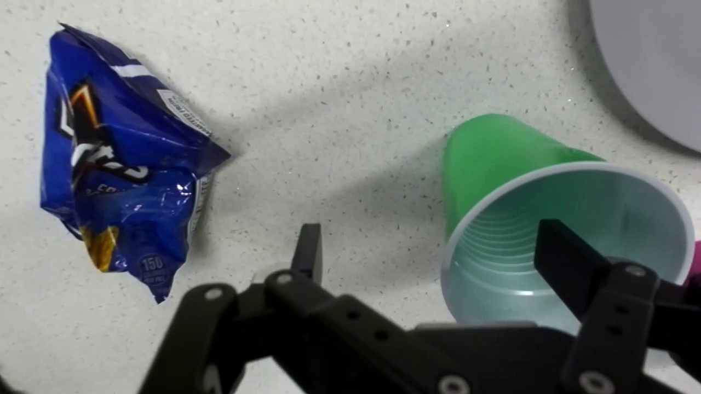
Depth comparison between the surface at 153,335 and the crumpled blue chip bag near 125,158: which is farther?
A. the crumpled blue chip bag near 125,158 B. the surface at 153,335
B. the surface at 153,335
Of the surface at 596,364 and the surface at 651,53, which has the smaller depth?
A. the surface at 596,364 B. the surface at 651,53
A. the surface at 596,364
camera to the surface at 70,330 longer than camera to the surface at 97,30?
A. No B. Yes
B. Yes
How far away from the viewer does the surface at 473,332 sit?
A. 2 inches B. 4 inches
B. 4 inches
